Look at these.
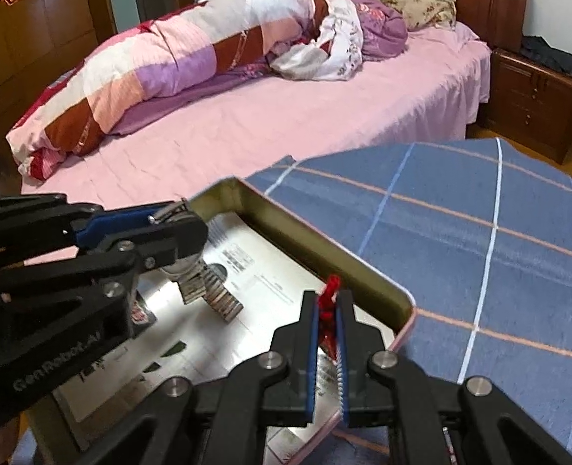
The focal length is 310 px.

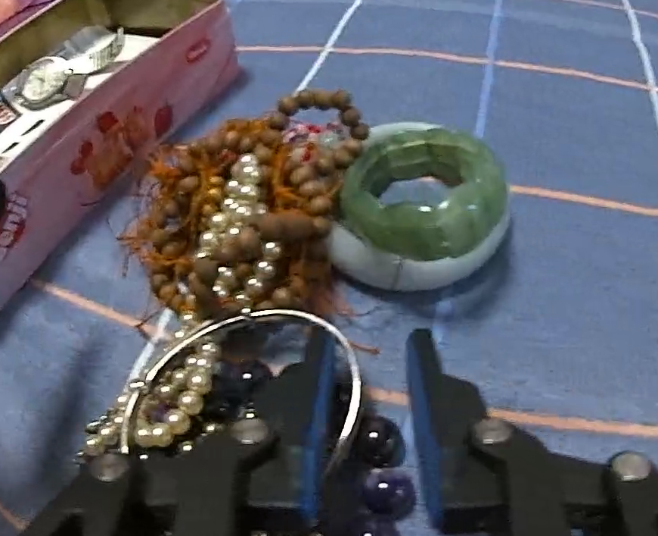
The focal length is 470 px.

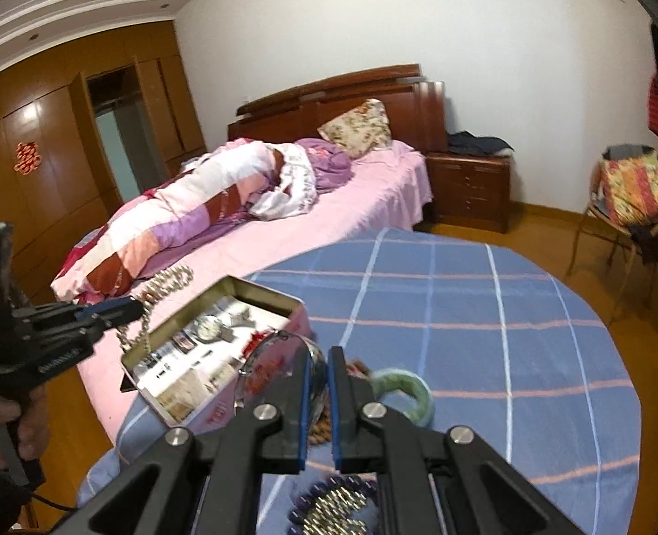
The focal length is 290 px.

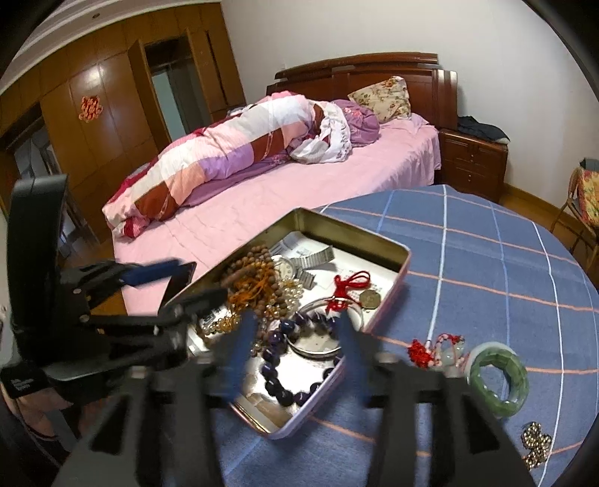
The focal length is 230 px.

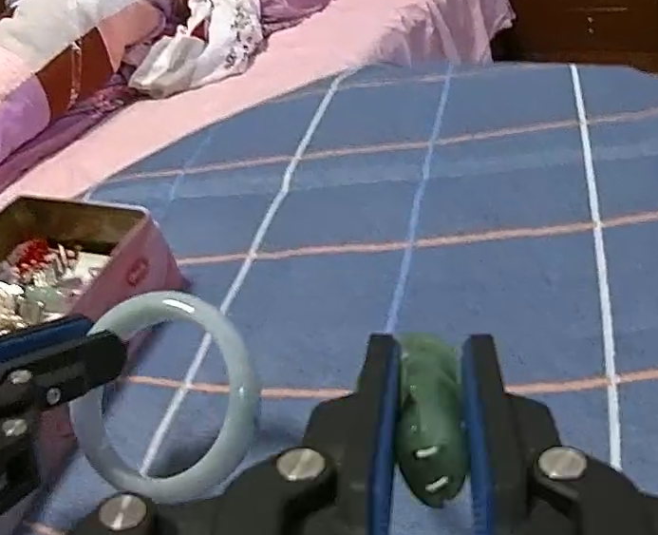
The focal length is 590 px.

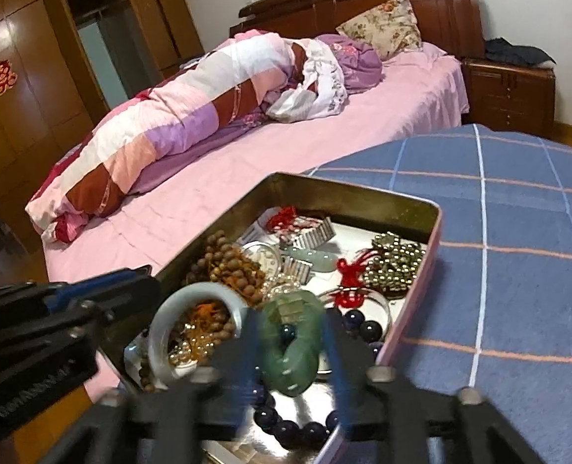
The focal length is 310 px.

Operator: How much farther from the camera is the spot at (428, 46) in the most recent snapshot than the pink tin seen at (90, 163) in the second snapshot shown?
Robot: 44.0 inches
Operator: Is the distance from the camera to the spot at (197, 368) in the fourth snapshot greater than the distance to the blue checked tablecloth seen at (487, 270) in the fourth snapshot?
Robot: no
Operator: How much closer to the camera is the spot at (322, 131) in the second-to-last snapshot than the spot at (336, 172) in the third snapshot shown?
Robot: 36.3 inches
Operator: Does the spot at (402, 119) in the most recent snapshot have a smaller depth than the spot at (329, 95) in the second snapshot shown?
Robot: no
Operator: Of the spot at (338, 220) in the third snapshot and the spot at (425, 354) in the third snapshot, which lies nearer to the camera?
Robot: the spot at (425, 354) in the third snapshot
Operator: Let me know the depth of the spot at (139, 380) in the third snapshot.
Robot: about 10.8 inches
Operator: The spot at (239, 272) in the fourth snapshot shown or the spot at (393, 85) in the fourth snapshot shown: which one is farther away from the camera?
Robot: the spot at (393, 85) in the fourth snapshot shown
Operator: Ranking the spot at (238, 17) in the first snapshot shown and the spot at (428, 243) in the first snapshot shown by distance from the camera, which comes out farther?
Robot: the spot at (238, 17) in the first snapshot shown
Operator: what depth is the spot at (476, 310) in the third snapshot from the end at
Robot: about 6.8 inches
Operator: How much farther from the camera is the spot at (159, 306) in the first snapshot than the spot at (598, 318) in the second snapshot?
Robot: 2.2 inches
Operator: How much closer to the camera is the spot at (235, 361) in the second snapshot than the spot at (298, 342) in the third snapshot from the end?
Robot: 2.2 inches
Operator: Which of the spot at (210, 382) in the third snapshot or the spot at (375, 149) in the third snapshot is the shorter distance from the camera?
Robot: the spot at (210, 382) in the third snapshot
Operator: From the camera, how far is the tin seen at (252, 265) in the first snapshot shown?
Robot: about 8.1 inches
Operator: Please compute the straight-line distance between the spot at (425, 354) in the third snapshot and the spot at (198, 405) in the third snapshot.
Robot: about 9.7 inches
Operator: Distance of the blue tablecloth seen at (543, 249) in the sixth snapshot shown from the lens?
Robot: about 6.8 inches
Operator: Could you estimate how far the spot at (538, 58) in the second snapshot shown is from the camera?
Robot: about 8.3 inches
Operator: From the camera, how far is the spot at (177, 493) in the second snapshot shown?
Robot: about 2.6 inches
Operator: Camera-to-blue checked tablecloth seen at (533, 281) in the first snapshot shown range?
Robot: about 6.5 inches
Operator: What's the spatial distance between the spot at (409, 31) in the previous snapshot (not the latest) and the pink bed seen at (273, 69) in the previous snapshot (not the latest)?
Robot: about 12.0 inches
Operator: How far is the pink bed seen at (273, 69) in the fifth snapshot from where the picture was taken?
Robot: about 40.4 inches
